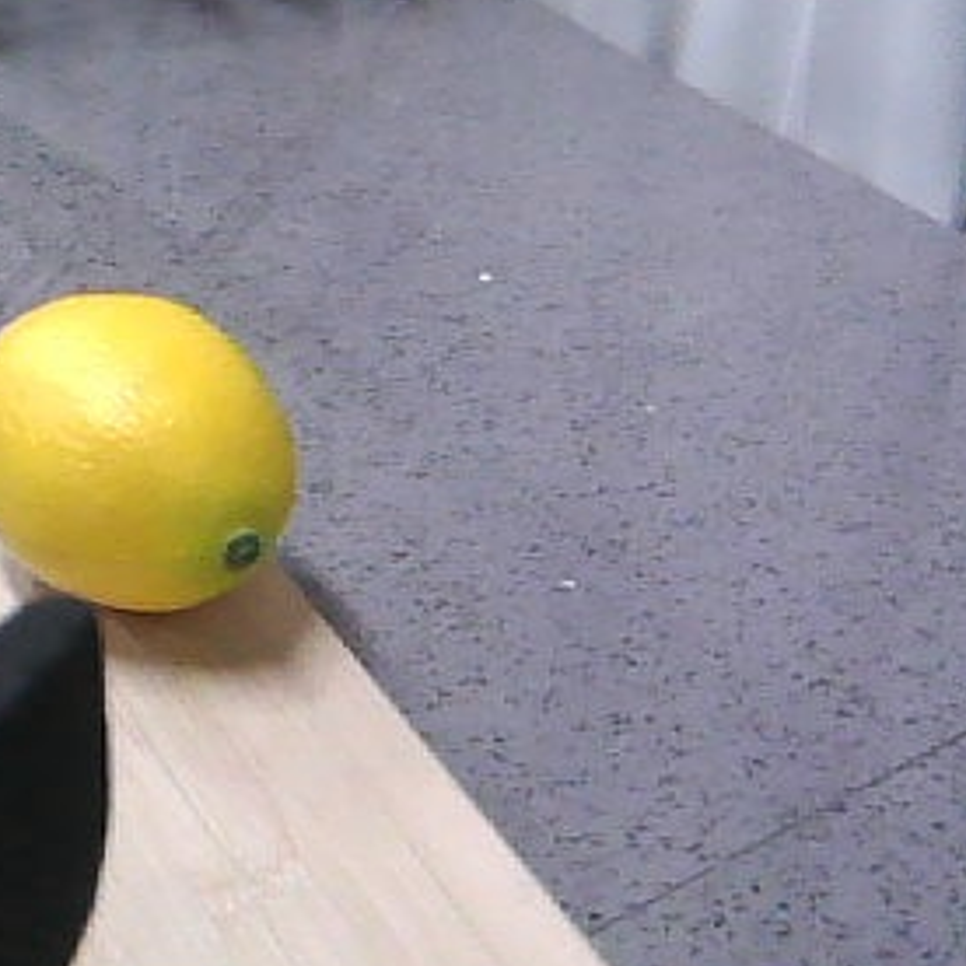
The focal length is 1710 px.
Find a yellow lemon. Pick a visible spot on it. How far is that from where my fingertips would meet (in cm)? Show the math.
Where the fingertips would meet: at (669, 712), depth ≈ 11.7 cm
Yellow lemon: at (124, 432), depth ≈ 35.7 cm
Forward = object depth - fingertip depth = 35.7 - 11.7 = 24.0 cm
Right of the fingertips ≈ -11.2 cm
Down from the fingertips ≈ 0.7 cm
Distance = √(forward² + right² + down²) = √(24.0² + (-11.2)² + 0.7²) = 26.5 cm
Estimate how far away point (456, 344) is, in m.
0.550
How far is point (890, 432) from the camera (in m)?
0.535
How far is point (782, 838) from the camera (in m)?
0.375
